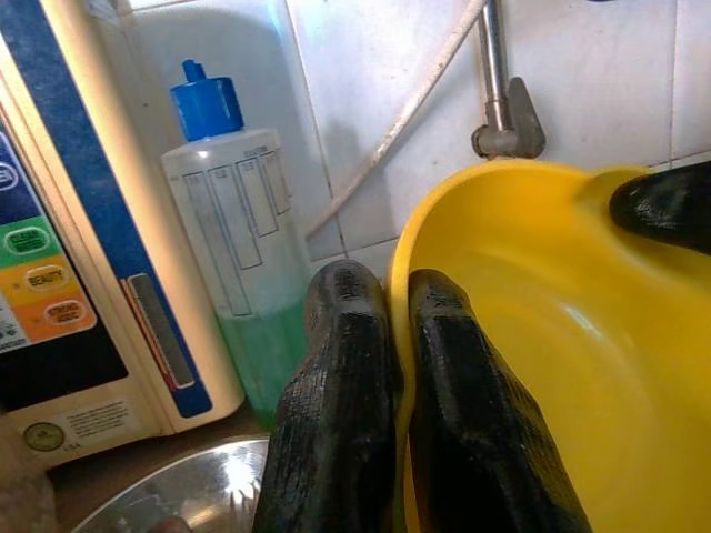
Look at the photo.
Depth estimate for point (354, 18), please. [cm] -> Its depth is about 39.0 cm.
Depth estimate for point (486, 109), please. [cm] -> Its depth is about 41.8 cm.
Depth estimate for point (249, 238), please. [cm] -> Its depth is about 22.8 cm.
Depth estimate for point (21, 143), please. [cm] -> Its depth is about 19.7 cm.
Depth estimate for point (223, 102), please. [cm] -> Its depth is about 22.4 cm.
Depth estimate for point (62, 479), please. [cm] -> Its depth is about 26.2 cm.
